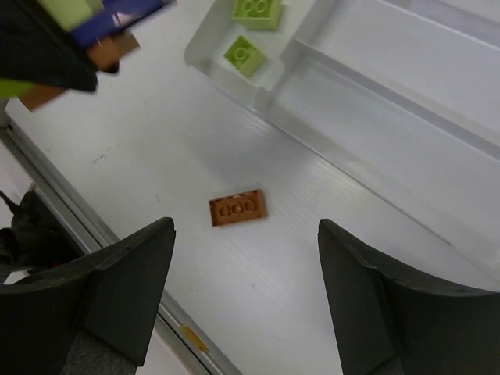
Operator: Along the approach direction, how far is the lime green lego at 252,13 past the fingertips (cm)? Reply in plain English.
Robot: The fingertips would draw even with the lime green lego at 252,13 after a forward move of 28.1 centimetres.
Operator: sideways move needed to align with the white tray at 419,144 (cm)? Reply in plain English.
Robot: Laterally, the white tray at 419,144 lies away from the gripper tips by 15.2 centimetres right.
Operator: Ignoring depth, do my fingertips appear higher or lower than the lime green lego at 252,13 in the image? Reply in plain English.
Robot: In the image, the fingertips appear lower than the lime green lego at 252,13.
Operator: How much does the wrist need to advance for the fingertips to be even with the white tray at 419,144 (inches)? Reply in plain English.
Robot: Only counting the approach direction, the white tray at 419,144 is forward of the fingertip plane by 5.0 inches.
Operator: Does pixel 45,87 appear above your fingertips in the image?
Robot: Yes.
